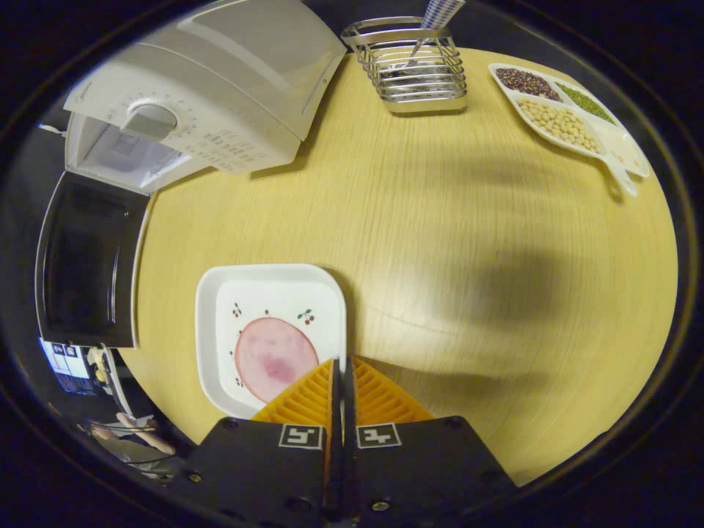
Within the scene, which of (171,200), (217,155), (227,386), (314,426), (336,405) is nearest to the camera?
(314,426)

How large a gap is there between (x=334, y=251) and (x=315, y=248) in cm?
1.6

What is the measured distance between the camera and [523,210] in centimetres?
11.6

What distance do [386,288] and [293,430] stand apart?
10.5cm

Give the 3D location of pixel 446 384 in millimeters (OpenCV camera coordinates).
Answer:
(60, 84, 119)

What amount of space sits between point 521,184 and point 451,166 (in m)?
0.052

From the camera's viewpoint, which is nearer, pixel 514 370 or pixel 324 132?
pixel 514 370

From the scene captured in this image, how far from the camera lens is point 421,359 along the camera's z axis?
12.9cm

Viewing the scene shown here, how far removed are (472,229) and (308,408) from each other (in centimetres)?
14.2

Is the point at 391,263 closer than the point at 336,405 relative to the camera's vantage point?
No

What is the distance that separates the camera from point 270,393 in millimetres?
156

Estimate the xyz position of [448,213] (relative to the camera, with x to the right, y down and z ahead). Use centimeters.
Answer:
(6.1, -3.6, 13.6)

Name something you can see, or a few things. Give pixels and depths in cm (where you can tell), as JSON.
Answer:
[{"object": "white square plate", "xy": [272, 293], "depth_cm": 17.2}, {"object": "wooden table", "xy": [466, 257], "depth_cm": 12.8}, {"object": "wire basket", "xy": [411, 66]}, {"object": "microwave", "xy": [217, 94]}]

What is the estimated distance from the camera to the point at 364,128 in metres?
0.171

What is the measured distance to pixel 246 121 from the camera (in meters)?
0.116

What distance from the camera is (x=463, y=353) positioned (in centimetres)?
11.9

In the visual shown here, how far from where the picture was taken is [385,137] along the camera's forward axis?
162mm

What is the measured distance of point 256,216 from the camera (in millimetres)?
199
